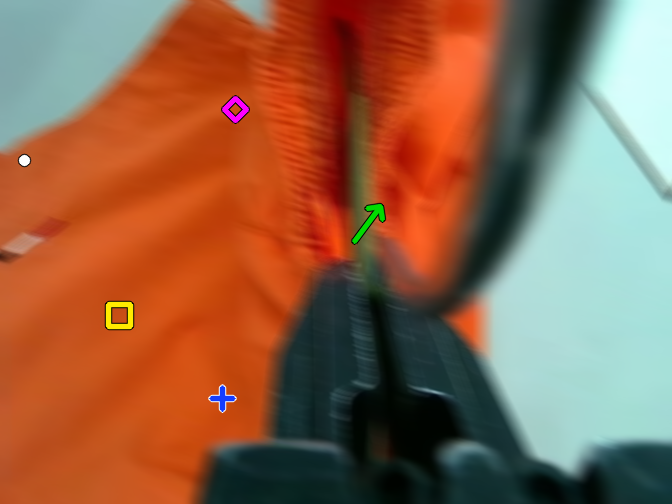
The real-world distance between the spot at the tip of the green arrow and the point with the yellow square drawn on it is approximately 4.9 in.
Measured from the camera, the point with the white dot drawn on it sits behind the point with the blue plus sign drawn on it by 1.2 in.
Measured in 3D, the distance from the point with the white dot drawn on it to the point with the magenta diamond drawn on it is 4.0 in.
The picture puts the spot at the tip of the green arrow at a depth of 4.3 in.
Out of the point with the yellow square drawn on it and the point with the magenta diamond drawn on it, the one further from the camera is the point with the magenta diamond drawn on it.
